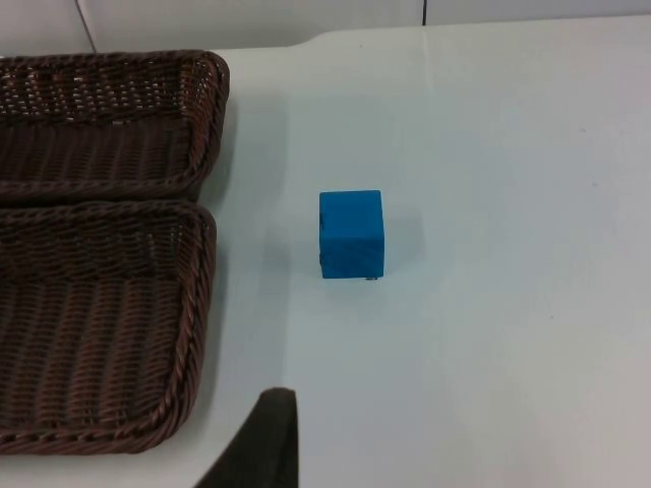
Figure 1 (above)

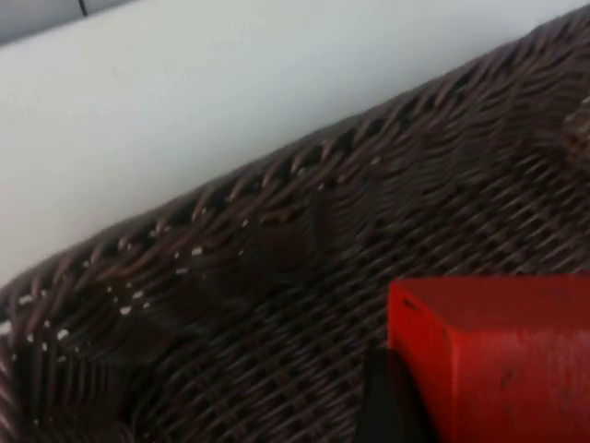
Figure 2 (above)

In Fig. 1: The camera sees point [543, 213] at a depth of twenty inches.
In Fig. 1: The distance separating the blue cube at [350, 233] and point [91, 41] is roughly nineteen inches.
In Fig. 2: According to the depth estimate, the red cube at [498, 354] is three inches from the camera.
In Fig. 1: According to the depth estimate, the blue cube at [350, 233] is eighteen inches from the camera.
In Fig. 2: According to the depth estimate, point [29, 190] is nine inches from the camera.
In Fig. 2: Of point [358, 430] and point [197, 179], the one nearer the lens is point [358, 430].
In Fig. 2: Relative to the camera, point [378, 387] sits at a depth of four inches.
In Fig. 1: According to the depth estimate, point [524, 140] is twenty-three inches from the camera.
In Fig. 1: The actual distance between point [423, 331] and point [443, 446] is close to three inches.
